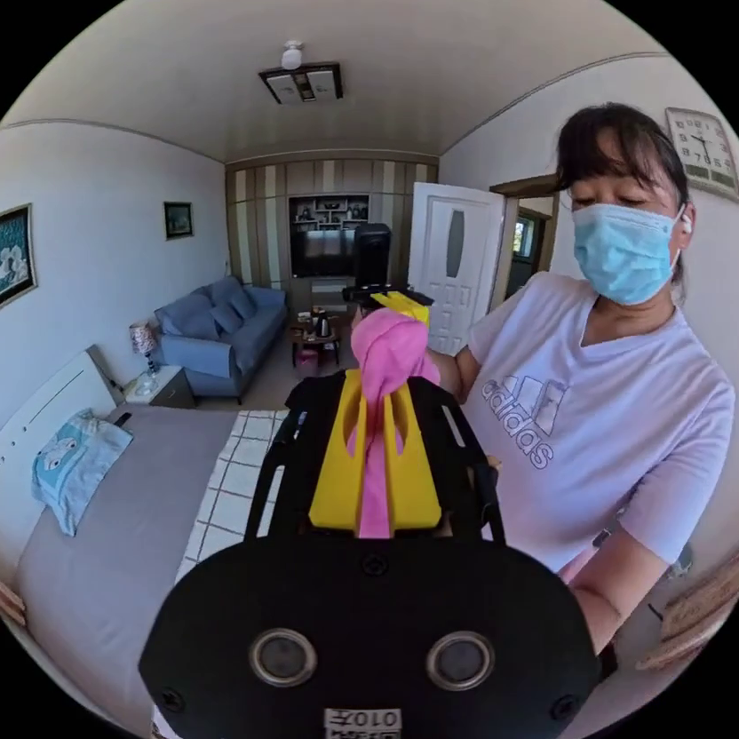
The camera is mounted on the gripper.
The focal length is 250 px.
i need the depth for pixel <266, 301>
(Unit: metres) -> 4.04
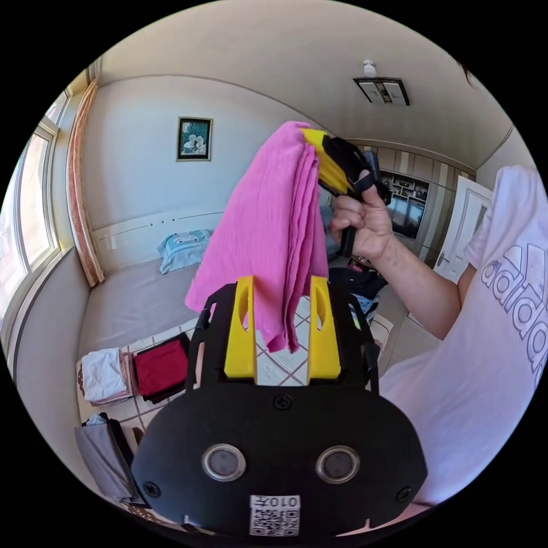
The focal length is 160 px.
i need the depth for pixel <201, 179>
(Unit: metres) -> 1.93
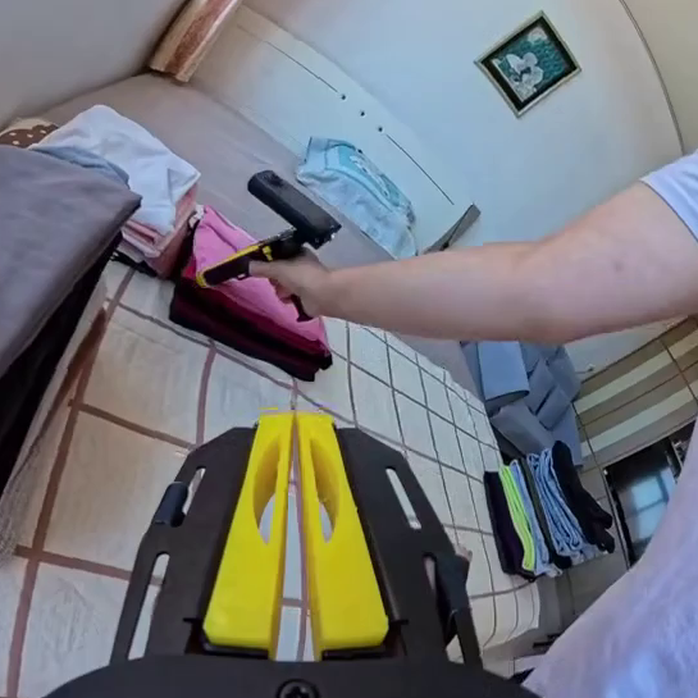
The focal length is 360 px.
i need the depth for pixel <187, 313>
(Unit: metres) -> 0.59
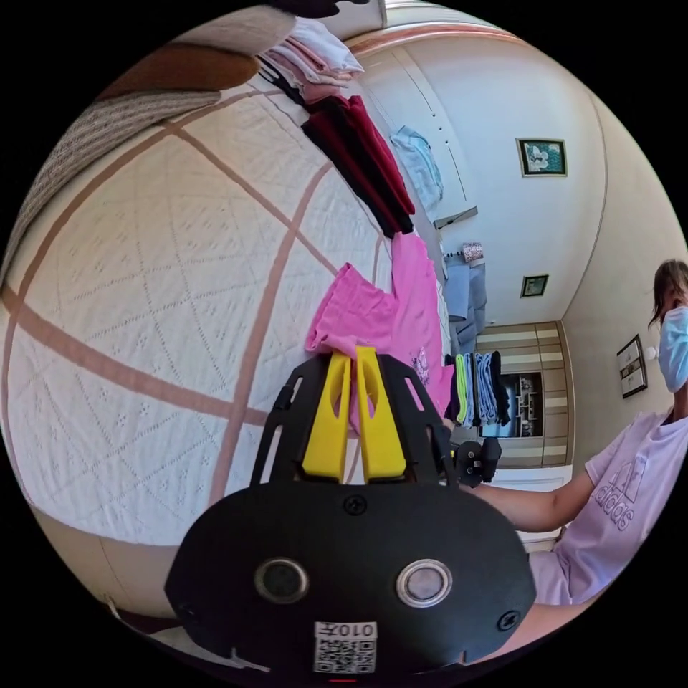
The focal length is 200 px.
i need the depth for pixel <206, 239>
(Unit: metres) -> 0.13
